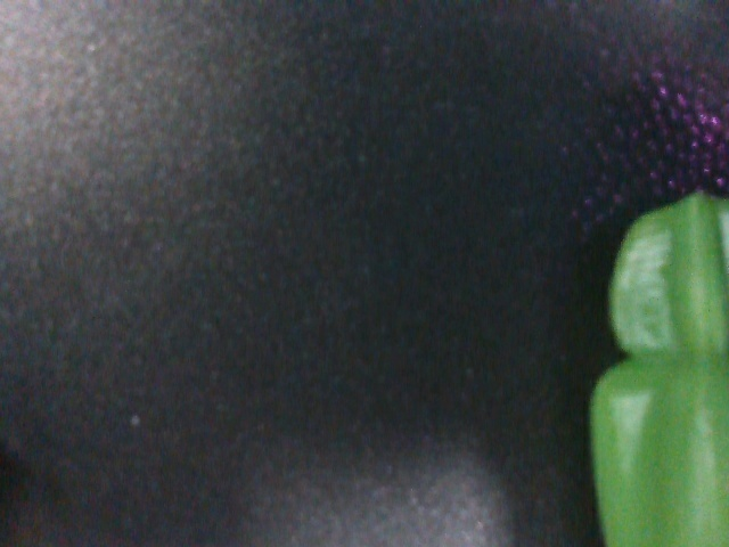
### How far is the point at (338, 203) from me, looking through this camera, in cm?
approximately 7.8 cm

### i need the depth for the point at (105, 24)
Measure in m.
approximately 0.078 m

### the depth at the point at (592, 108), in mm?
approximately 77 mm

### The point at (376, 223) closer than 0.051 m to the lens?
nope

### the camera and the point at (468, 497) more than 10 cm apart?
nope

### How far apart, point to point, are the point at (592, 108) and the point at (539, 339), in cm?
approximately 2.6 cm

